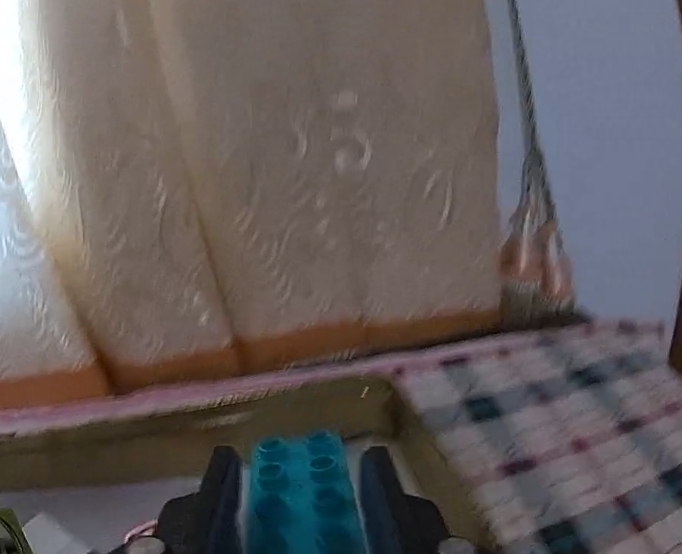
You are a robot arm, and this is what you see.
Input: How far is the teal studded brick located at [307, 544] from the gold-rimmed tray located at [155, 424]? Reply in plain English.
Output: Somewhere around 15.1 centimetres.
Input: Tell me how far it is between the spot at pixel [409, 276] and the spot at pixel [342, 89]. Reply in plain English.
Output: roughly 14.0 centimetres
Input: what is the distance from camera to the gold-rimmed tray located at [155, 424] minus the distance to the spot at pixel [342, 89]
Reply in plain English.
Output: Around -5.7 centimetres, I think.
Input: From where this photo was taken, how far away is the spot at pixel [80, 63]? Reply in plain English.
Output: Close to 23.1 centimetres.
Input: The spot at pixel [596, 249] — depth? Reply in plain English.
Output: 42.6 centimetres or so.
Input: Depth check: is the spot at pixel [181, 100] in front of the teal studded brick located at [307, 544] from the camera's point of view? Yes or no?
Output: No.
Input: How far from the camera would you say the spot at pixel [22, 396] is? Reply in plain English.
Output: I'd estimate 29.8 centimetres.
